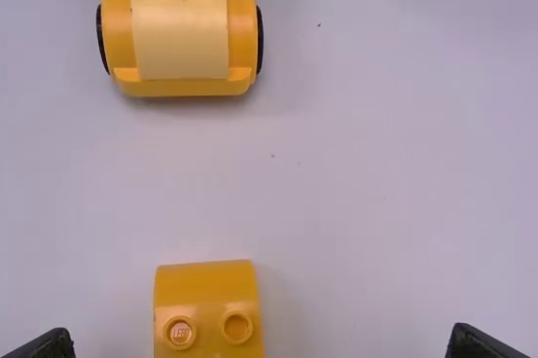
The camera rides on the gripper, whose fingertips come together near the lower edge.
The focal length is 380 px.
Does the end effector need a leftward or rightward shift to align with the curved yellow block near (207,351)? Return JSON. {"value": "left"}
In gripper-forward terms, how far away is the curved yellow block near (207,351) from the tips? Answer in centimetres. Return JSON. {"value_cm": 0.7}
